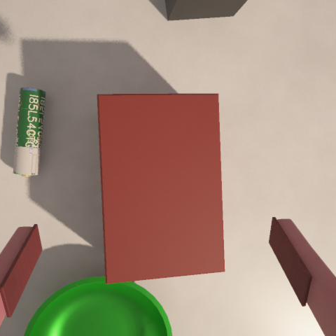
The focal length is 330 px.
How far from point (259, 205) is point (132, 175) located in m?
0.107

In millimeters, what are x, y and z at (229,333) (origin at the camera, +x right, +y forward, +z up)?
(42, 229, -114)

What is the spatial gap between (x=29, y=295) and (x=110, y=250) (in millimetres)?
80

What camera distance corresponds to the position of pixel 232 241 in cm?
22.9

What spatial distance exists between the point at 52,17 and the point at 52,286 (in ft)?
0.546

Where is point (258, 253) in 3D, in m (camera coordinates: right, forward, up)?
(0.063, 0.232, -0.059)

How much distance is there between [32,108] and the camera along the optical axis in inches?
7.46

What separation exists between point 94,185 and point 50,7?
11.2cm

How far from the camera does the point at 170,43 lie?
0.218 metres

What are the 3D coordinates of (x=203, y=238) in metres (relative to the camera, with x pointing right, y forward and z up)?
(0.018, 0.172, -0.036)

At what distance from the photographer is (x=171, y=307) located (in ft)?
0.727

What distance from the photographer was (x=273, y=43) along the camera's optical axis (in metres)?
0.231

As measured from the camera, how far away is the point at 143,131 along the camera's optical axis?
16.5cm

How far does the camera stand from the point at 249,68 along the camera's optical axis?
0.749ft

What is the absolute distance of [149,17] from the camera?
215mm

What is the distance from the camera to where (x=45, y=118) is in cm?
20.5
